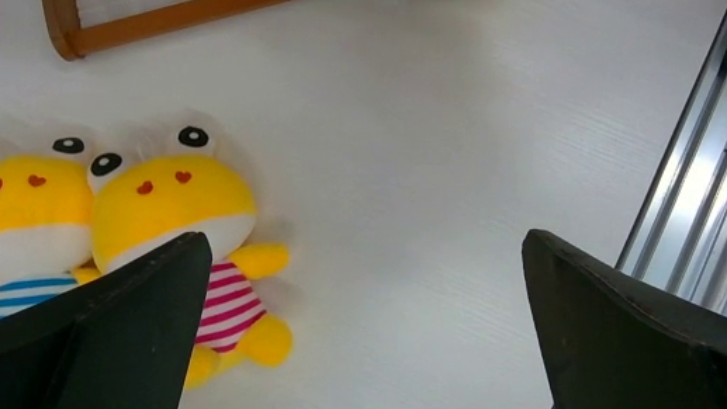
1. If the gripper's lateral error is its position minus the blue-striped toy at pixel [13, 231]'s, with leftward positive in the camera view, is that error negative or positive?
Negative
2. Suppose the gripper grabbed at its current spot and missed the blue-striped toy; from the camera's view, was the miss to the right or left of the blue-striped toy?
Right
3. If this photo were flipped left-to-right, on which side would the blue-striped shirt at pixel [10, 297] appear, right or left?
Right
